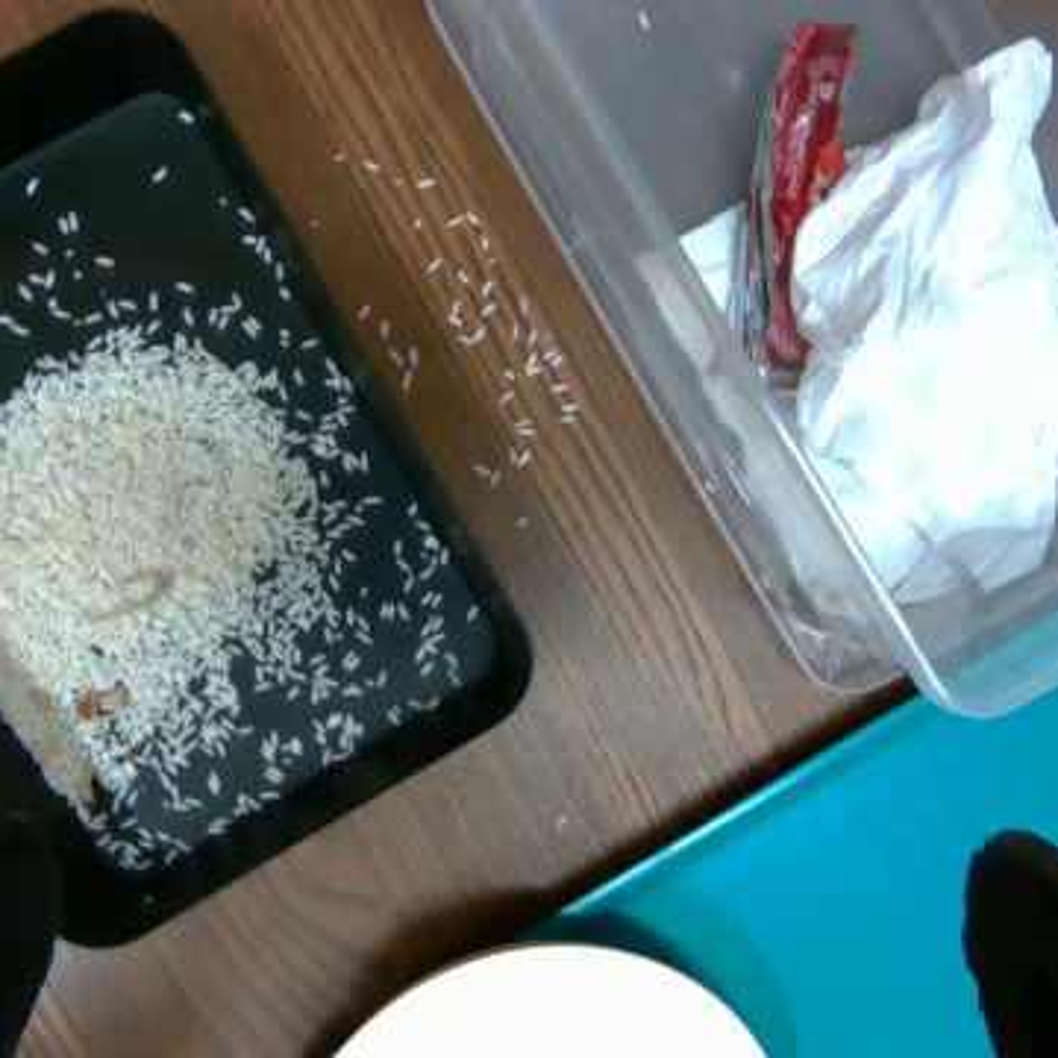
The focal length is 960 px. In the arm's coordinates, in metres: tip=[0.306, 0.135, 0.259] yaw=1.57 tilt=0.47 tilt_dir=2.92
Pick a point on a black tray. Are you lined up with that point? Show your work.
Black tray: pixel (60, 113)
Going straight down, the gripper lands at: (437, 625)
Error right in the image ≈ -0.136 m
Error up in the image ≈ 0.182 m
Image right, in the arm's axes = (cos(yaw), sin(yaw)) = (cos(1.57), sin(1.57)) = (0.001, 1.000)
Image up, in the arm's axes = (-sin(yaw), cos(yaw)) = (-1.000, 0.001)
Move = error right × image right + error up × image up = -0.136 × (0.001, 1.000) + 0.182 × (-1.000, 0.001) = (-0.182, -0.136) m
Goal = tip + move = (0.306, 0.135) + (-0.182, -0.136) = (0.124, -0.001) m
Length of the move = √((-0.182)² + (-0.136)²) = 0.227 m
Lined up (within 0.02 m)? 0.227 ≥ 0.02, so no
